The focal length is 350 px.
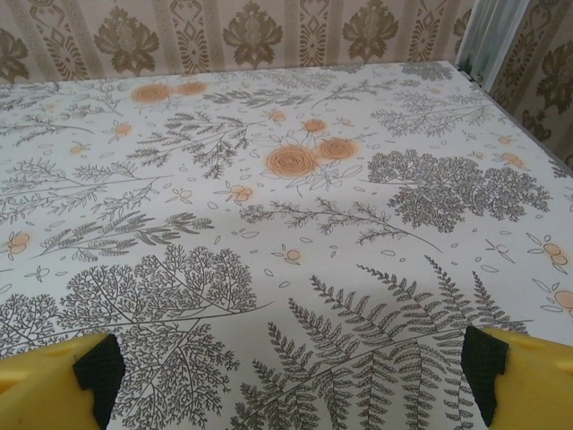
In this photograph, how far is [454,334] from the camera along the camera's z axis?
18.0 centimetres

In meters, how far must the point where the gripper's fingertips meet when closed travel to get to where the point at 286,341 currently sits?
0.09

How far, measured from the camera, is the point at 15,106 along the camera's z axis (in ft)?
1.11

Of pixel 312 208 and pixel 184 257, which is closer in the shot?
pixel 184 257

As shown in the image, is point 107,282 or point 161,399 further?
point 107,282

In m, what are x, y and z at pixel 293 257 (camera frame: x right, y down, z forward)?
(0.002, 0.026, 0.214)

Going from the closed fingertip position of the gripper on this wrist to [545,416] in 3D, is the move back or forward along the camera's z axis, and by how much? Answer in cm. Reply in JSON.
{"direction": "back", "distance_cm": 2.7}

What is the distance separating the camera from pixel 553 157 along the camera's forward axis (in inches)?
11.39

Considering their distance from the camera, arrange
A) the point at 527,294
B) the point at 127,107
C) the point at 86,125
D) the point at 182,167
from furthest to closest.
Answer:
the point at 127,107 → the point at 86,125 → the point at 182,167 → the point at 527,294

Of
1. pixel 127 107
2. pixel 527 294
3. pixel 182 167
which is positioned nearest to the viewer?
pixel 527 294

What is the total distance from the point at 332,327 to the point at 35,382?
5.51 inches

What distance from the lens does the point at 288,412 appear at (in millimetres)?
155

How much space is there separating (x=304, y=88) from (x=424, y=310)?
10.25 inches

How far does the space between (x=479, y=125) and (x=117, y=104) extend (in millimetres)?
344

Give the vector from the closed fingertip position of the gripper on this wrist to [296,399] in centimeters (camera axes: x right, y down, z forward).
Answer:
(0.2, 4.8, 6.5)

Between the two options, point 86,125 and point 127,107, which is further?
point 127,107

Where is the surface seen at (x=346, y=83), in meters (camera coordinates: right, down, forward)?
(0.061, -0.139, 0.372)

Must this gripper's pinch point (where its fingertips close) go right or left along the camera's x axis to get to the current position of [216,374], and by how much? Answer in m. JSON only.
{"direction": "left", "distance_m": 0.036}

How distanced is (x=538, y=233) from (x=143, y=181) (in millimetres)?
278

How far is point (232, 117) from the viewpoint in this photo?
0.32 metres

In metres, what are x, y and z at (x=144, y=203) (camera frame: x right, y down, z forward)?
(-0.102, -0.008, 0.245)

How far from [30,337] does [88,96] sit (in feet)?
0.86

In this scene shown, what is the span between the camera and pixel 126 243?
0.22 meters

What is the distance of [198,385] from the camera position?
16.2cm

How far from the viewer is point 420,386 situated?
0.16 m

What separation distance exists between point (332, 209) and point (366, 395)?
4.75 inches

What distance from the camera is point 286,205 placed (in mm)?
245
